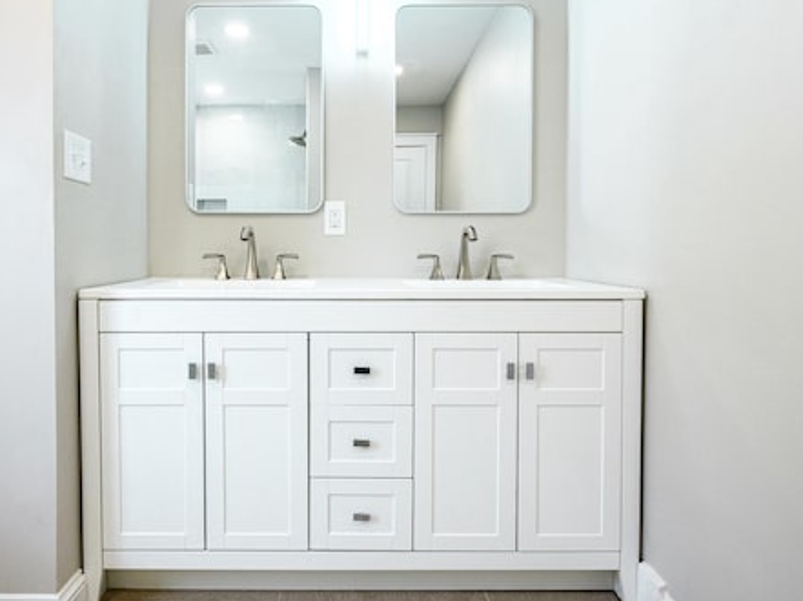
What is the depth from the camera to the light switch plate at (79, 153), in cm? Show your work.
Opposite edges: (77, 133), (77, 182)
True size across the line of sight ≈ 12.5 cm
Apparent size = 182 − 133 = 49 px
Focal length ≈ 530 px
Depth = focal length × true size / apparent size = 530 × 12.5 / 49 = 135.2 cm
